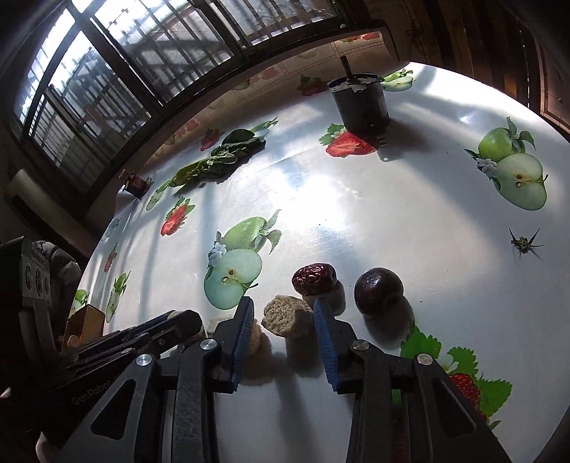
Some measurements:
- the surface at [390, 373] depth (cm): 6.5
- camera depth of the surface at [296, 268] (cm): 15.4
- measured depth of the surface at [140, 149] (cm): 107.0
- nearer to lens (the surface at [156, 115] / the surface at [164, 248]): surface at [164, 248]
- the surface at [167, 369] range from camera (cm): 6.5
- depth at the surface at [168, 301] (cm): 20.1
